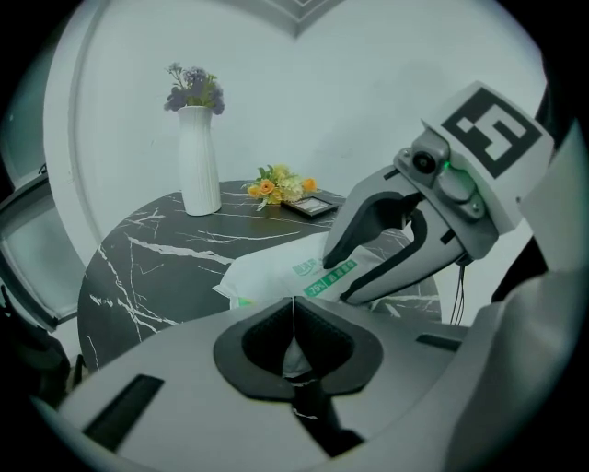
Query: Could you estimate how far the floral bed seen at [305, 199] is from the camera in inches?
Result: I can't spot any floral bed.
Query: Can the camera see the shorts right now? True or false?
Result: false
